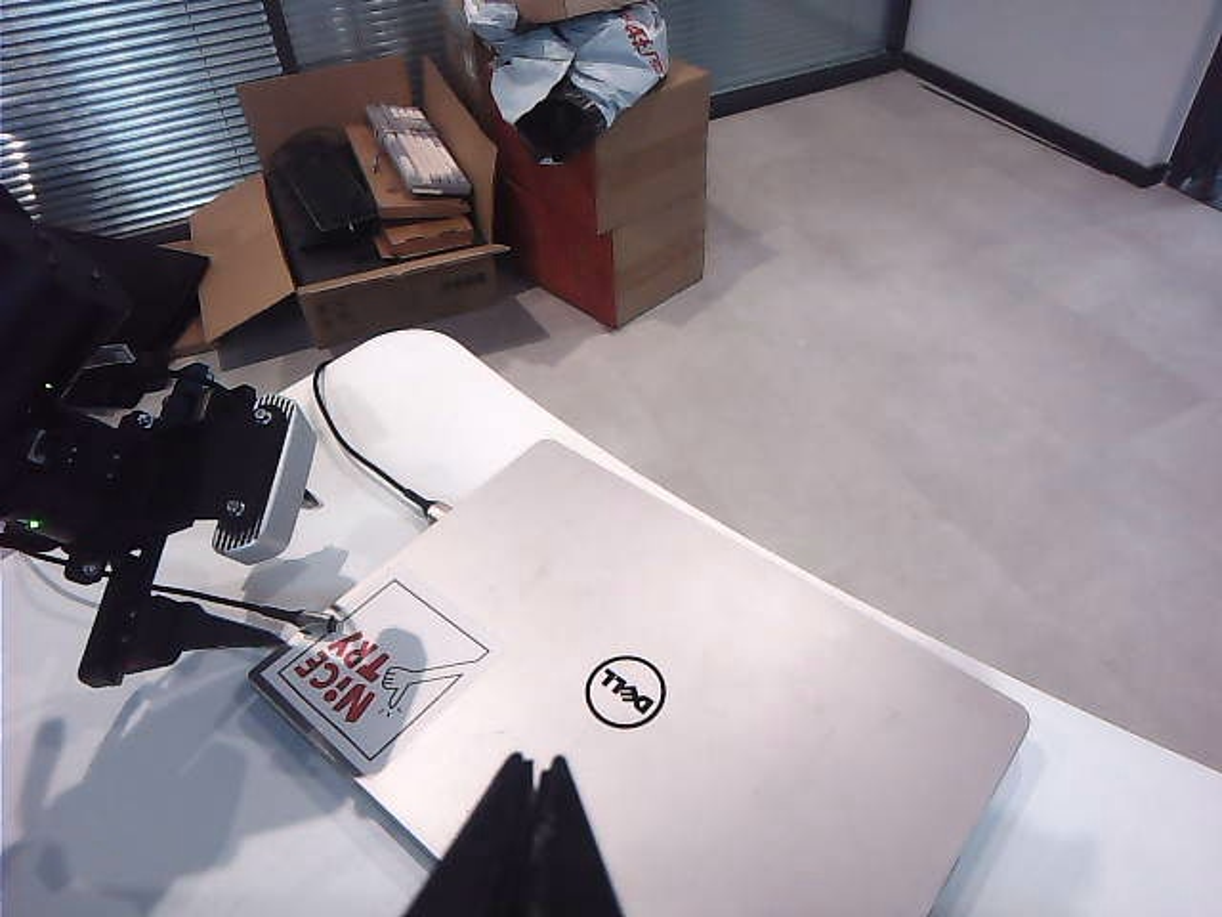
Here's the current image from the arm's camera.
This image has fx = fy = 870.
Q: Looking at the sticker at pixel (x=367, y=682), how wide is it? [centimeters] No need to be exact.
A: The width across the sticker at pixel (x=367, y=682) works out to 8 centimeters.
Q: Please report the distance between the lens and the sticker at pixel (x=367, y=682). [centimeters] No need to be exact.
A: The range from the camera to the sticker at pixel (x=367, y=682) is 44 centimeters.
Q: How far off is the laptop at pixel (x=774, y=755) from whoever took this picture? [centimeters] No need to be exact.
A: The laptop at pixel (x=774, y=755) sits 41 centimeters from the camera.
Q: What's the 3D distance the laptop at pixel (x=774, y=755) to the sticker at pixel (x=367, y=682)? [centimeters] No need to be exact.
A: The 3D distance between the laptop at pixel (x=774, y=755) and the sticker at pixel (x=367, y=682) comes to 21 centimeters.
